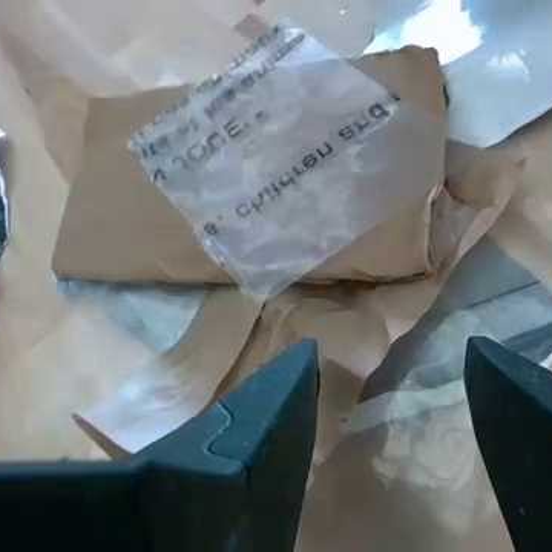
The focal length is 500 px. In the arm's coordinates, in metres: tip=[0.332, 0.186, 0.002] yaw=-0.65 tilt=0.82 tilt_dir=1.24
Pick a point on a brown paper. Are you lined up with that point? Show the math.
Brown paper: at (128, 243)
Going straight down, the gripper lands at: (413, 376)
Error right in the image ≈ -0.084 m
Error up in the image ≈ 0.043 m
Image right, in the arm's axes = (cos(yaw), sin(yaw)) = (cos(-0.65), sin(-0.65)) = (0.796, -0.605)
Image up, in the arm's axes = (-sin(yaw), cos(yaw)) = (0.605, 0.796)
Move = error right * image right + error up * image up = -0.084 * (0.796, -0.605) + 0.043 * (0.605, 0.796) = (-0.041, 0.085) m
New position = tip + move = (0.332, 0.186) + (-0.041, 0.085) = (0.291, 0.271) m
Length of the move = sqrt((-0.041)^2 + 0.085^2) = 0.094 m
Lined up (within 0.02 m)? 0.094 >= 0.02, so no
